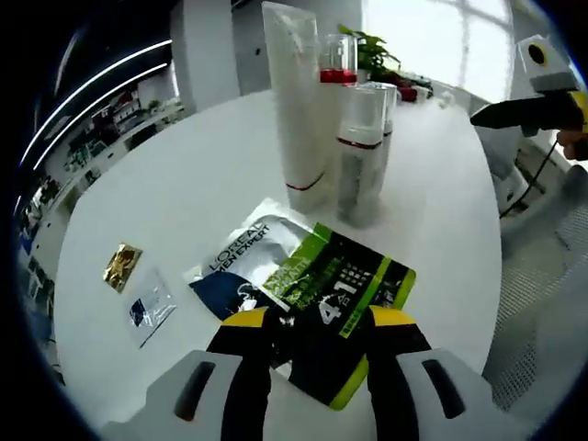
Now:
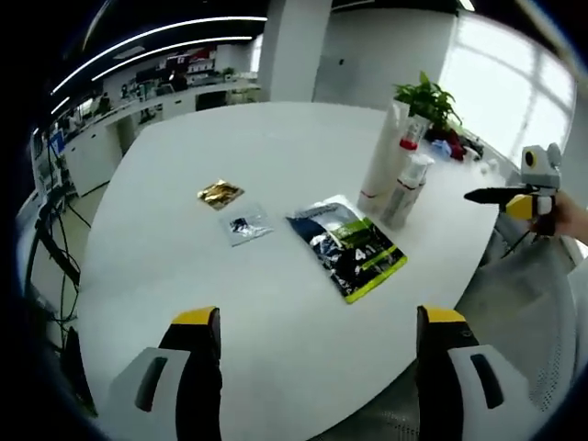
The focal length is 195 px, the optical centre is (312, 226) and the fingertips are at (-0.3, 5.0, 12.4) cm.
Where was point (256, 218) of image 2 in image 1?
[154, 293]
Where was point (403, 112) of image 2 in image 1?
[307, 26]
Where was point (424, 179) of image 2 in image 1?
[388, 124]
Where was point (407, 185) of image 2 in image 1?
[362, 142]
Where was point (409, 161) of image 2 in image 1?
[348, 97]
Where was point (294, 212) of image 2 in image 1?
[201, 266]
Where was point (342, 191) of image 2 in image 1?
[267, 194]
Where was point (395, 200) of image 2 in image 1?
[350, 177]
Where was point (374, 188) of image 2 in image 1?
[305, 171]
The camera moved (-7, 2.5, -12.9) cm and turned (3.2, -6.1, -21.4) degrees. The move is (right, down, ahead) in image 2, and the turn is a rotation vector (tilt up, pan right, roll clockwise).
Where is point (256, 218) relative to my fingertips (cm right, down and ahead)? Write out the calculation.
Same point in image 1: (154, 293)
Lens distortion: too large to triangulate
Depth by eye: about 27.4 cm
Right of the camera: about -8.2 cm
Down from the camera: about -1.1 cm
From the fingertips = (right, down, depth) - fingertips = (-8.2, -1.1, 27.4) - (-0.3, 5.0, 12.4) = (-7.9, -6.1, 15.0) cm
If I closed now, would that point be between the fingertips? no
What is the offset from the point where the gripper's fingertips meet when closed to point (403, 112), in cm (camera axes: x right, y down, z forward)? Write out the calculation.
Same point in image 1: (307, 26)
Lens distortion: too large to triangulate
Depth by eye: about 21.4 cm
Right of the camera: about 12.5 cm
Down from the camera: about -15.7 cm
From the fingertips = (right, down, depth) - fingertips = (12.5, -15.7, 21.4) - (-0.3, 5.0, 12.4) = (12.8, -20.7, 9.0) cm
If I closed now, would that point be between the fingertips? no
